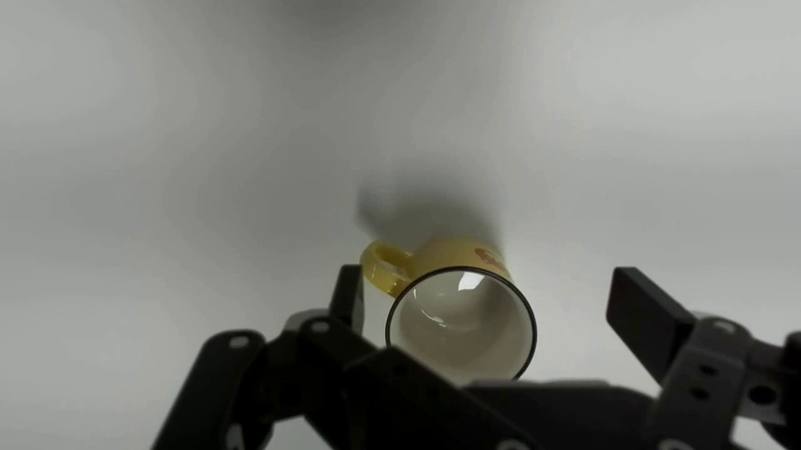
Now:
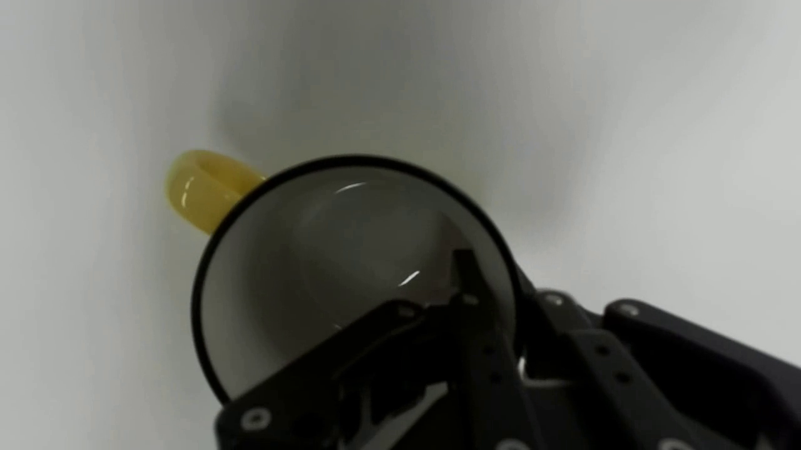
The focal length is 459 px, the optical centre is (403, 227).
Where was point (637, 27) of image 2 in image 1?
[581, 149]
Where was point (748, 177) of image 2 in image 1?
[659, 222]
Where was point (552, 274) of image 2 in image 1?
[548, 288]
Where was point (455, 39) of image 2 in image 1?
[476, 169]
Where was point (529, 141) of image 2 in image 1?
[525, 218]
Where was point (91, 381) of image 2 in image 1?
hidden
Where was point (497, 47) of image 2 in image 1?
[500, 170]
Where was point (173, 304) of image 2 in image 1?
hidden
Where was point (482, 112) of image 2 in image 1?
[496, 206]
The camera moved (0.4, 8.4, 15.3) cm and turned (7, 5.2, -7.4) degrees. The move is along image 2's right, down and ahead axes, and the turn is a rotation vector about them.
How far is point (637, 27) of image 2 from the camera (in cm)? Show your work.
Match in image 1: (581, 149)
Lens distortion: small
With the camera's turn undone = (581, 149) rotated by (-7, -5.2, 7.4) degrees = (538, 227)
Shift in y = 227 - 27 = 200 px
Pixels from centre = 227 - 227 = 0 px
Depth = (focal length × move down - pixels from centre × move ahead) / shift = (459 × 8.4 - 0 × 15.3) / 200 = (3855.6 - 0) / 200 = 3855.6 / 200 = 19.3 cm
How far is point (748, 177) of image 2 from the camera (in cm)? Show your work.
Match in image 1: (659, 222)
Lens distortion: small
With the camera's turn undone = (659, 222) rotated by (-7, -5.2, 7.4) degrees = (604, 307)
Shift in x = 604 - 748 = -144 px
Pixels from centre = 604 - 403 = 201 px
Depth = (focal length × move right - pixels from centre × move ahead) / shift = (459 × 0.4 - 201 × 15.3) / (-144) = (183.6 - 3075.3) / (-144) = -2891.7 / (-144) = 20.1 cm
